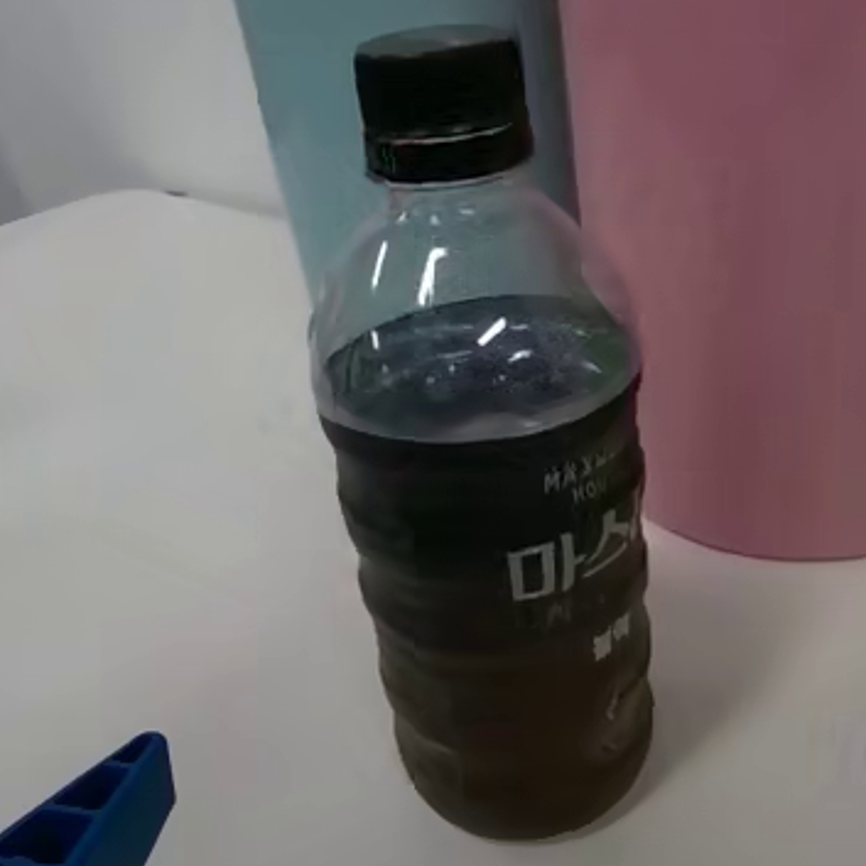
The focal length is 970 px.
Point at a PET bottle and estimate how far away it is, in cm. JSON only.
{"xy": [496, 474], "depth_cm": 17.8}
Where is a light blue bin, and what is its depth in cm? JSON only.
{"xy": [359, 3], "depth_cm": 32.5}
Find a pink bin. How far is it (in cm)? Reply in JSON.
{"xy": [842, 153], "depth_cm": 24.5}
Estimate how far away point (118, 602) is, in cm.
34.4
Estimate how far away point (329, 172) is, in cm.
37.0
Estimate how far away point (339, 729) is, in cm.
28.1
